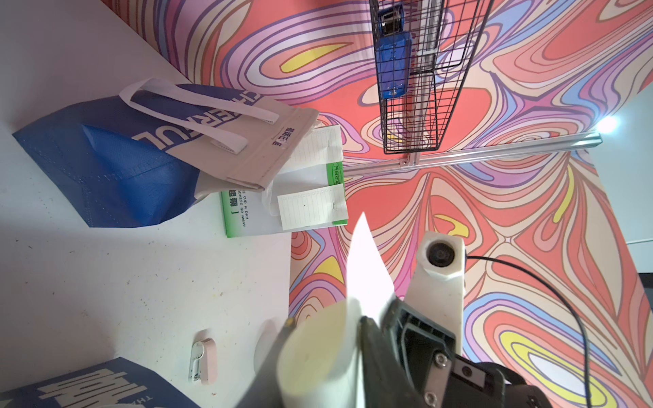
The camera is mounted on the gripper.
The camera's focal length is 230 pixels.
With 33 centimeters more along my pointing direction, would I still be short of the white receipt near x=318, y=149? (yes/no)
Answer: Yes
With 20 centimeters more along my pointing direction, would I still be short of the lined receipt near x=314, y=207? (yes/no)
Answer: Yes
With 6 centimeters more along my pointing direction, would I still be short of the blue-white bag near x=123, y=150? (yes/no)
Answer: Yes
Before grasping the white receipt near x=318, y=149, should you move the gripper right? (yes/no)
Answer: No
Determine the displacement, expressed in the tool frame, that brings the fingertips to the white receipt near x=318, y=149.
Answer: Left by 1.9 centimeters / down by 3.8 centimeters / forward by 40.8 centimeters
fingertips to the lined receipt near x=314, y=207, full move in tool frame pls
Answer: Left by 2.8 centimeters / down by 13.8 centimeters / forward by 35.5 centimeters
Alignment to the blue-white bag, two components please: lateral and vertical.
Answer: Left by 18.8 centimeters / up by 3.2 centimeters
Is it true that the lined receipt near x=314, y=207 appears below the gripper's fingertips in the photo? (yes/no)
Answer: No
